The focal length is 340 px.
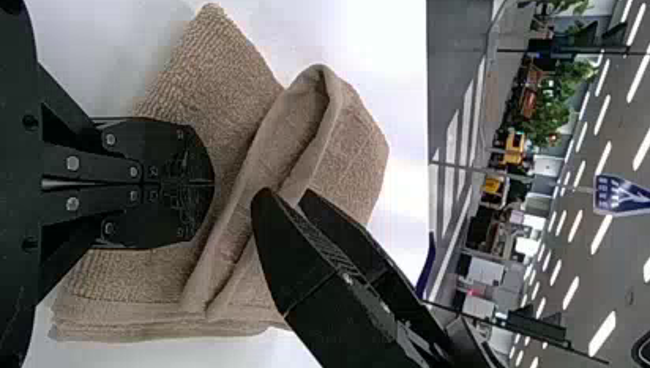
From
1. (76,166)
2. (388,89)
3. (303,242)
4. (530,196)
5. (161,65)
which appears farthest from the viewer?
(530,196)

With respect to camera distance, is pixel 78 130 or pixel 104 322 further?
pixel 104 322

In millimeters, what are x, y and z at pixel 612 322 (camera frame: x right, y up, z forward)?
(4137, -1997, 4823)

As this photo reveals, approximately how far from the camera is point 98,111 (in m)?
0.153

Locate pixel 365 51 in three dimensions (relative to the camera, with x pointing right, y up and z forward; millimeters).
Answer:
(43, 140, 359)

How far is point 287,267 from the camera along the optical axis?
14.1 centimetres

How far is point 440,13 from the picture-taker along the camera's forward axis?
3.194 metres

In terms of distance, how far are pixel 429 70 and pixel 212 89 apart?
337.7 cm

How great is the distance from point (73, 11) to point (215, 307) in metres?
0.166

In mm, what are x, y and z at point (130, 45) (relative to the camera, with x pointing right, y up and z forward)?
(-91, 65, 159)

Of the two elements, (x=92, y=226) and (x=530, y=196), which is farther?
(x=530, y=196)

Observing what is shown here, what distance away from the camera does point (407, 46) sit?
461mm

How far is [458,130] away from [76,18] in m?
5.134

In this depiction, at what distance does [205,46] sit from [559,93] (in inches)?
412.58

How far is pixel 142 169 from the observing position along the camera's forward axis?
5.59 inches

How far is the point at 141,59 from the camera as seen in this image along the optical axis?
0.165 metres

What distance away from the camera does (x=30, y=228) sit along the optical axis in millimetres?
95

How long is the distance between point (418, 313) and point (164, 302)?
151mm

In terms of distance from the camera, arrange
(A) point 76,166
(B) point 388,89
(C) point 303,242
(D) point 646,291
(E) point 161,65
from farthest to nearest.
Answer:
(D) point 646,291, (B) point 388,89, (E) point 161,65, (C) point 303,242, (A) point 76,166

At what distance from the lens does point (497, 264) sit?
7.770 m

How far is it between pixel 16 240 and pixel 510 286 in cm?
954.2

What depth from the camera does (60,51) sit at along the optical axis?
0.138 meters

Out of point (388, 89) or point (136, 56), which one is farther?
point (388, 89)
